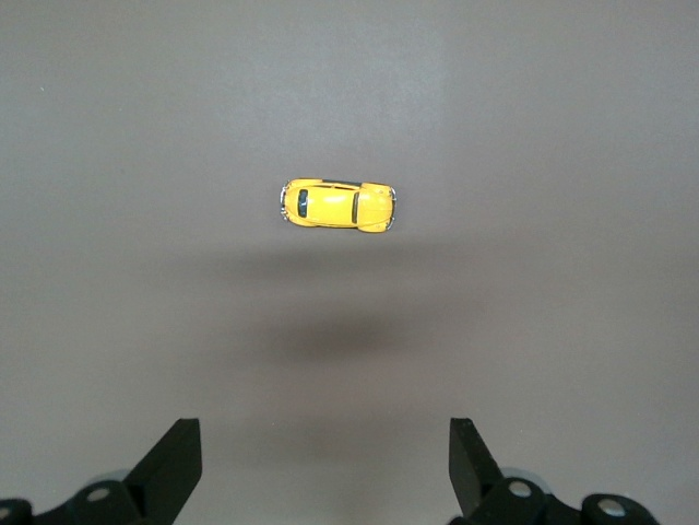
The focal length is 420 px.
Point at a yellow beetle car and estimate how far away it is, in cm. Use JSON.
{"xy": [326, 202], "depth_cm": 38.9}
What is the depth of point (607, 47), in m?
0.395
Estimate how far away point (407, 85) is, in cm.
39.9
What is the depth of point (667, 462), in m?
0.499
